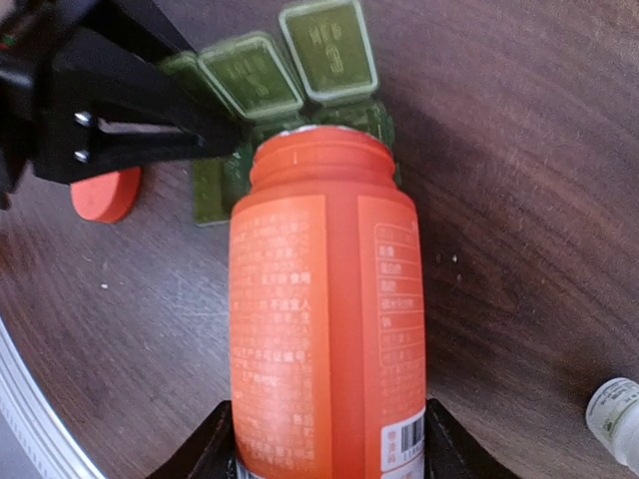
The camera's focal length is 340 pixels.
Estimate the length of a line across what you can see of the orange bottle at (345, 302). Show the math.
True size: about 4.7 cm
Endpoints: (230, 305), (422, 301)
Size in the image = sqrt((422 - 230)^2 + (305 - 301)^2) = 192 px
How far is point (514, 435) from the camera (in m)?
0.115
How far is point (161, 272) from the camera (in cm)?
16.9
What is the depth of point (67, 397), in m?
0.196
